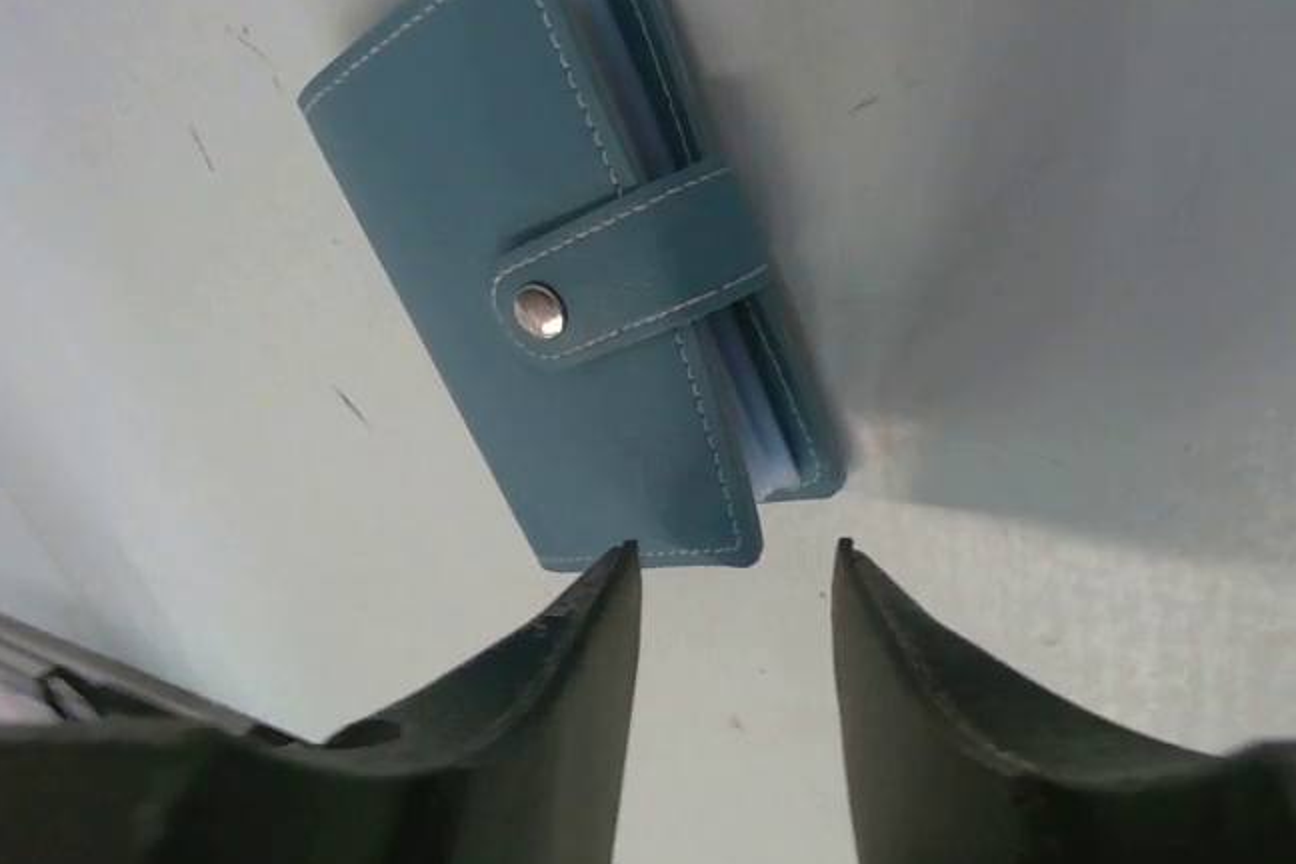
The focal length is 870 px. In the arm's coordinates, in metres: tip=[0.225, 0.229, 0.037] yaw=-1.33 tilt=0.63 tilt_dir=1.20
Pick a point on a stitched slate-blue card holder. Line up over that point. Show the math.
Stitched slate-blue card holder: at (503, 191)
Where the gripper would land: (752, 551)
Gap right in the picture ~ -0.049 m
Gap up in the picture ~ 0.057 m
Picture right, in the arm's axes = (cos(yaw), sin(yaw)) = (cos(-1.33), sin(-1.33)) = (0.238, -0.971)
Picture up, in the arm's axes = (-sin(yaw), cos(yaw)) = (0.971, 0.238)
Move = gap right * picture right + gap up * picture up = -0.049 * (0.238, -0.971) + 0.057 * (0.971, 0.238) = (0.044, 0.061) m
Target = tip + move = (0.225, 0.229) + (0.044, 0.061) = (0.269, 0.290) m
Length of the move = sqrt(0.044**2 + 0.061**2) = 0.075 m
Lined up already (within 0.02 m)? 0.075 >= 0.02, so no
